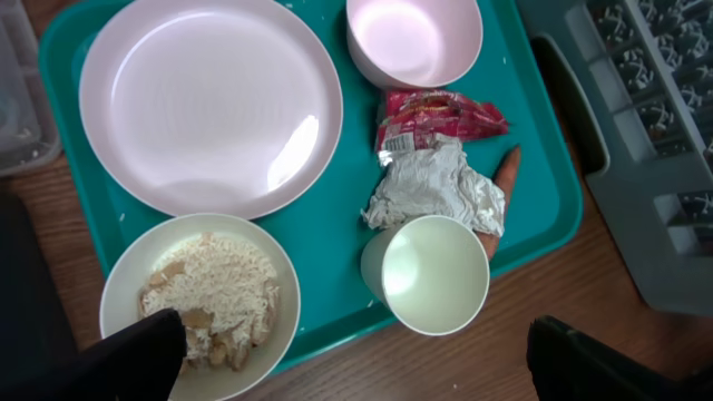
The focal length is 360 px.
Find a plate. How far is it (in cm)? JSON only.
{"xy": [212, 90], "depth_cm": 28.6}
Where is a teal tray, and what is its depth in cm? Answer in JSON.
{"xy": [318, 222], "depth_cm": 30.2}
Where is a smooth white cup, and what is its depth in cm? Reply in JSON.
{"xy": [425, 260], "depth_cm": 29.7}
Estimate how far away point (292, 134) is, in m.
0.299
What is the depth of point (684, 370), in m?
0.392
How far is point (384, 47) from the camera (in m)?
0.330
